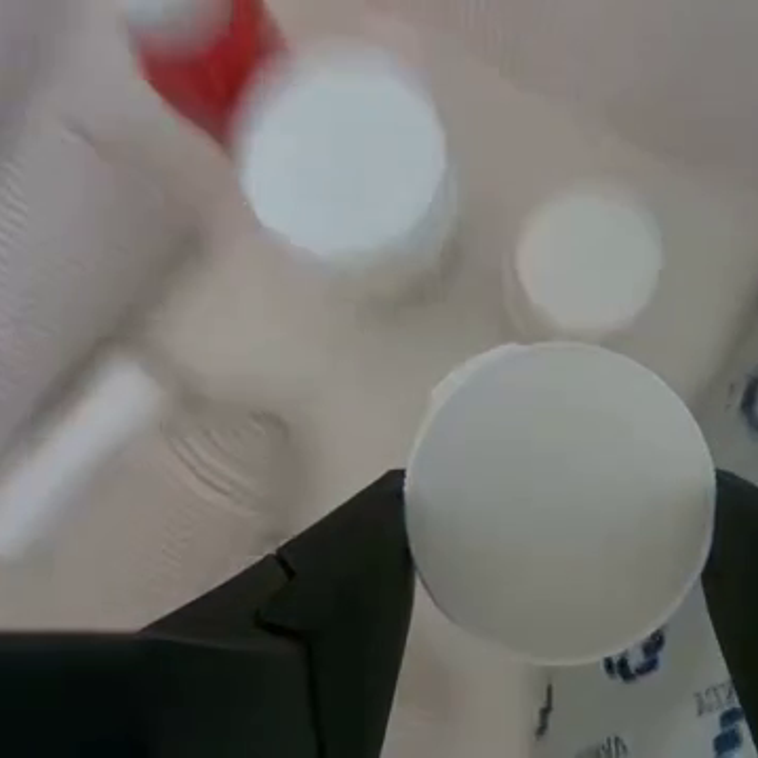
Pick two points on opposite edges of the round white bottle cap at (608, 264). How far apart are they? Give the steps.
Real span ≈ 3.6 cm
Opposite edges: (516, 257), (660, 268)
Span in the image = √((660 − 516)² + (268 − 257)²) = 144 px
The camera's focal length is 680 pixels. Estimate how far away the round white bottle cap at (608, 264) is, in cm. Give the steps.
Distance = focal length × real span / span in the image = 680 × 3.6 / 144 = 17.0 cm
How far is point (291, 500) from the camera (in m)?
0.223
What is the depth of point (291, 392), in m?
0.229
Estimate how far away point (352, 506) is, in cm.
9.1
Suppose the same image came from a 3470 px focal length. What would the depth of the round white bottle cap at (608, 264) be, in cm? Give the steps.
Distance = focal length × real span / span in the image = 3470 × 3.6 / 144 = 86.8 cm
